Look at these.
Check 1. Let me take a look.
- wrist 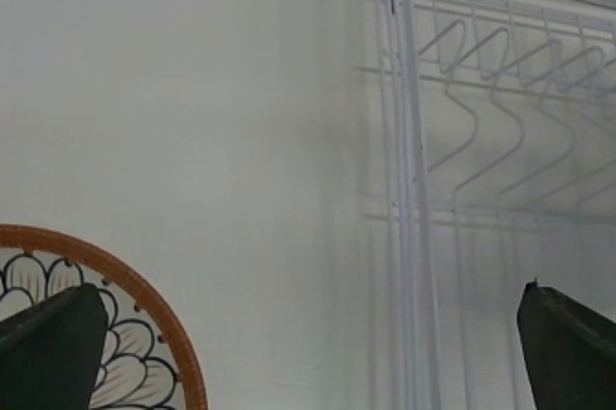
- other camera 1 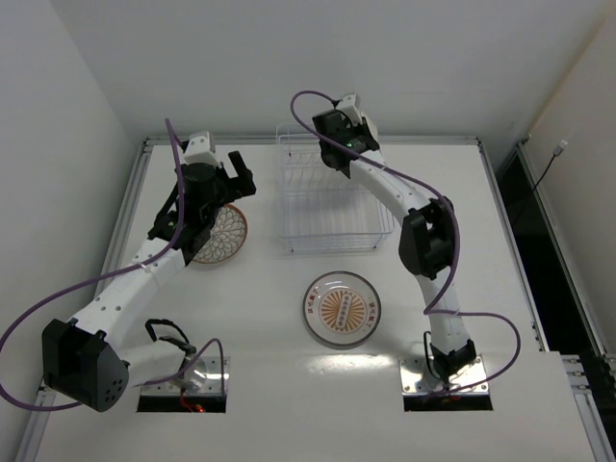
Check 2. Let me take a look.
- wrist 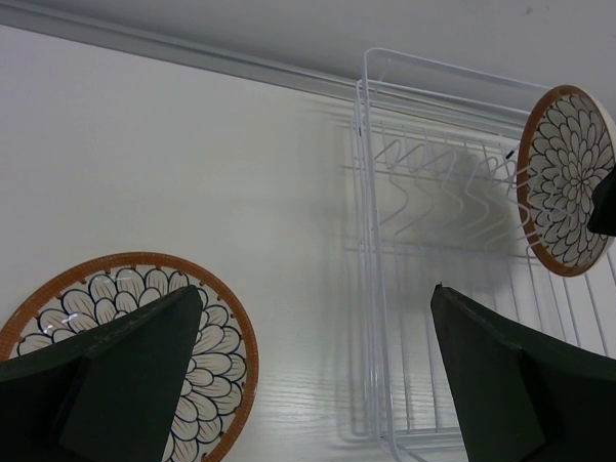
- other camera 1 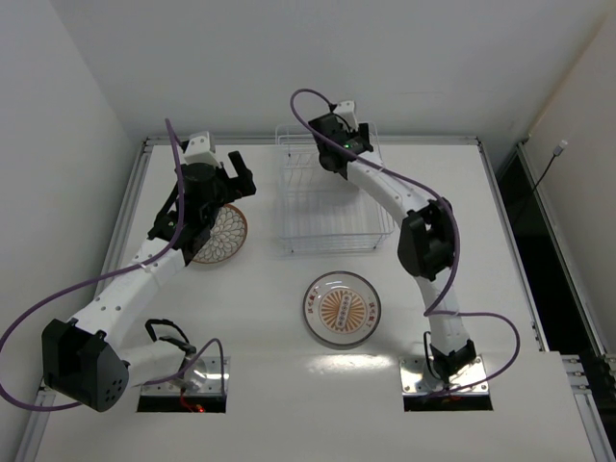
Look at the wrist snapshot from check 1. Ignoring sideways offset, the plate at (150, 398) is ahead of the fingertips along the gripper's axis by 8.3cm.
